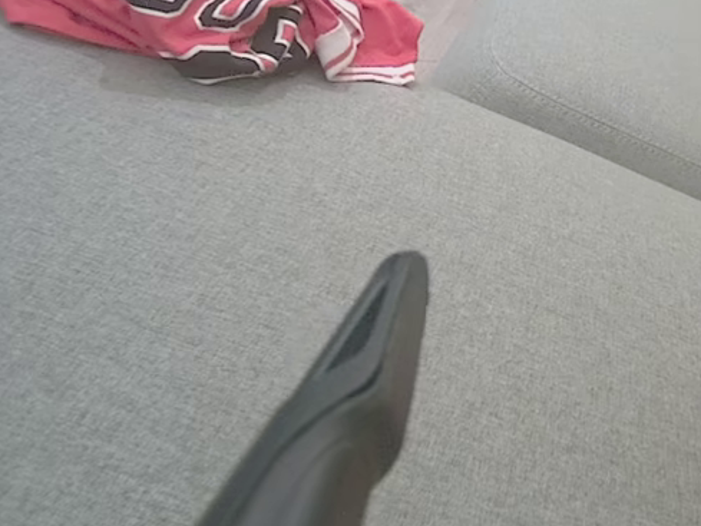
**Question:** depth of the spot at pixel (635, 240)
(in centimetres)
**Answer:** 36.9 centimetres.

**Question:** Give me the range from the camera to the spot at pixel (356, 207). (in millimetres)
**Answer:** 329 millimetres.

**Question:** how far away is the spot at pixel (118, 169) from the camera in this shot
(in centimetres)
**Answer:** 31.7 centimetres.

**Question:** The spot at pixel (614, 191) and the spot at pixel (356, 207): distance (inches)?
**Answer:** 7.4 inches.

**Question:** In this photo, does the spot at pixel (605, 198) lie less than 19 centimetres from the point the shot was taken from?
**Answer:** No.

